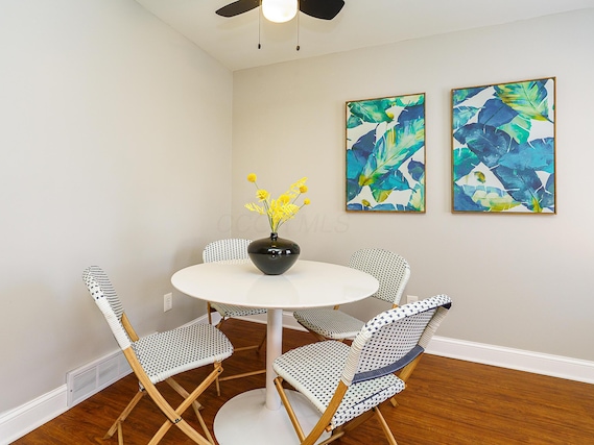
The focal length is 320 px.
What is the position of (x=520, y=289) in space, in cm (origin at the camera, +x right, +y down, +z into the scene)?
(160, 48, 237)

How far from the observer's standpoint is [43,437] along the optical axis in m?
1.48

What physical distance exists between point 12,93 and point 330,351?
75.5 inches

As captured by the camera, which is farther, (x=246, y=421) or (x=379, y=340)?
(x=246, y=421)

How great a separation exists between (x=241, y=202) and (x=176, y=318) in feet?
4.03

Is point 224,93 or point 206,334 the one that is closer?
point 206,334

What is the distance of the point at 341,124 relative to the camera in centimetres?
280

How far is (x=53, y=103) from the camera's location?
5.26ft

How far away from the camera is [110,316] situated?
116 cm

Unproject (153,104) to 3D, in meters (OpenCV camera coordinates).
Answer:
(-1.03, -0.85, 2.24)

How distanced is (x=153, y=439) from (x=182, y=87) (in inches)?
92.7

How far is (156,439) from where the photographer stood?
50.8 inches

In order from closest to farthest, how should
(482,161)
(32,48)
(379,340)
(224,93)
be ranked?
(379,340)
(32,48)
(482,161)
(224,93)

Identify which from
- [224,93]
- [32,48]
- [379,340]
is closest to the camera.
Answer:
[379,340]

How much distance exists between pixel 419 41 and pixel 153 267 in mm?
2678

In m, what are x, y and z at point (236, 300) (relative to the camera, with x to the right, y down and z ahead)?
(-0.25, 0.32, 1.29)

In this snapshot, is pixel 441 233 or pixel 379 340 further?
pixel 441 233

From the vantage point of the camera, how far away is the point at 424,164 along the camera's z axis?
2.53 meters

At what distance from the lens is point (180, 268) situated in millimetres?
2543

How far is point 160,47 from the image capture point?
2.28m

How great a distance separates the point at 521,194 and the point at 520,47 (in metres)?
1.04

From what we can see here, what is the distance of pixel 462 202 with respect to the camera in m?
2.45

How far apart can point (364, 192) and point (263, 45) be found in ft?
4.93
